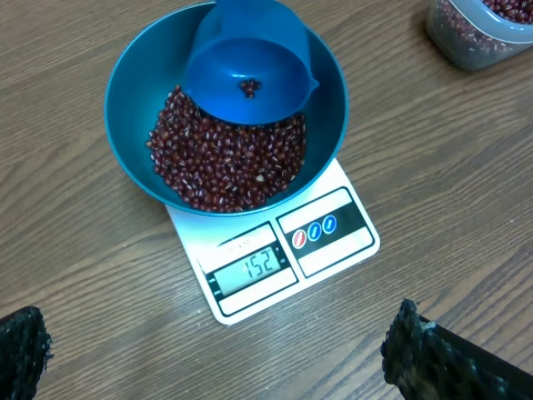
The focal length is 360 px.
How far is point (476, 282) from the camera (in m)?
0.304
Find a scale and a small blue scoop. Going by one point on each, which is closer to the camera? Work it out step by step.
Scale: at (262, 255), depth ≈ 29.9 cm
Small blue scoop: at (258, 37), depth ≈ 22.3 cm
Depths: 22.3 < 29.9
Closer to the camera: small blue scoop
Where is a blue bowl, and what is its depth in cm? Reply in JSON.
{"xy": [149, 70], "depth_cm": 28.7}
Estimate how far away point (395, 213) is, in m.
0.323
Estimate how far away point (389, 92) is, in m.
0.360
